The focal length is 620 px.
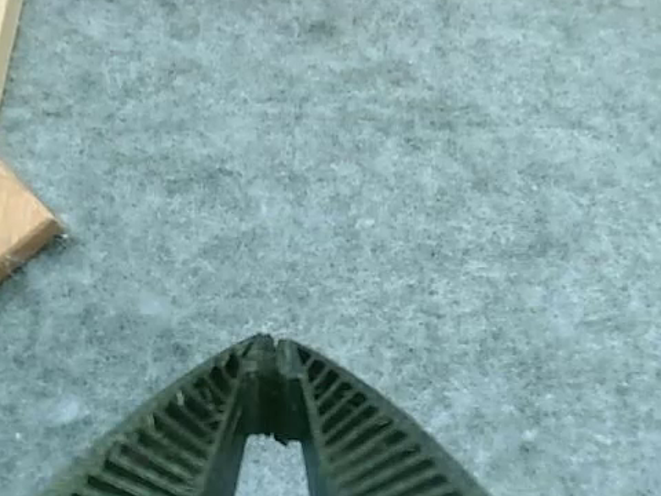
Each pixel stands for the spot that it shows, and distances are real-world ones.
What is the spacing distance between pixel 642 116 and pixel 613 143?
1.5 centimetres

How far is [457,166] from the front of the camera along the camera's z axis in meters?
0.185

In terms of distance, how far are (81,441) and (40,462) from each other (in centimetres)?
1.0

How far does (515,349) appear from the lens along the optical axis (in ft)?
0.546

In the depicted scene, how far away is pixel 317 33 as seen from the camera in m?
0.199

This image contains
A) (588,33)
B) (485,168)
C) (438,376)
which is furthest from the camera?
(588,33)

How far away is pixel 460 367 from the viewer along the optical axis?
0.164 meters

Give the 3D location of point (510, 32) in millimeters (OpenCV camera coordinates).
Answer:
(59, -71, 205)

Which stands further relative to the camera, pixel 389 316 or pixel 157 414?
pixel 389 316

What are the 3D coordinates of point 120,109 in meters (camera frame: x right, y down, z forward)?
(-0.063, -0.041, 0.184)

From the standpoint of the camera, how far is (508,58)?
7.91 inches

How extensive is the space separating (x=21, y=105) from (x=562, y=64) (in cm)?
16.9

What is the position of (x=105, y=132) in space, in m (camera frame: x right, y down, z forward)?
(-0.066, -0.034, 0.181)

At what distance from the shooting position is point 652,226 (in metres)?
0.182

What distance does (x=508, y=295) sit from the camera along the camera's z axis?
172 millimetres

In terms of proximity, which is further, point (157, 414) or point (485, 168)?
point (485, 168)

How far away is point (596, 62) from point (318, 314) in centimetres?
12.4

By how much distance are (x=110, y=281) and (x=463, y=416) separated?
98 mm

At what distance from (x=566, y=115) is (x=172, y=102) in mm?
121

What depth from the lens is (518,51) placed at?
0.663ft

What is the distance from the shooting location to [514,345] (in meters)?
0.167

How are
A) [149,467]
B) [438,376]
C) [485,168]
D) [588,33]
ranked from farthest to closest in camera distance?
[588,33] > [485,168] > [438,376] > [149,467]

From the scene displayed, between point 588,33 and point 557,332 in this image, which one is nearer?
point 557,332
